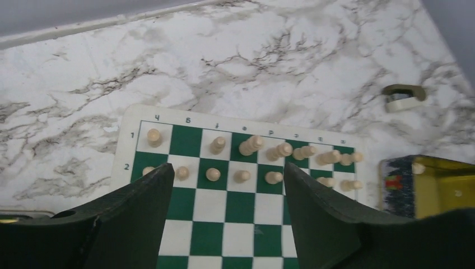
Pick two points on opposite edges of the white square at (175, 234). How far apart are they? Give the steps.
True span ≈ 3.7 cm
Edges: (174, 255), (177, 220)
Span in pixels = √((177 − 174)² + (255 − 220)²) = 35 px
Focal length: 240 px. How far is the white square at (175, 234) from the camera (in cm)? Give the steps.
Depth = focal length × true span ÷ span in pixels = 240 × 3.7 ÷ 35 = 25.4 cm
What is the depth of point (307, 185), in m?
0.102
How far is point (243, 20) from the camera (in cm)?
36.1
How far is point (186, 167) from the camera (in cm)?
29.0
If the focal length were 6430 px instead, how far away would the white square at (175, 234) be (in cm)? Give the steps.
Depth = focal length × true span ÷ span in pixels = 6430 × 3.7 ÷ 35 = 679.7 cm
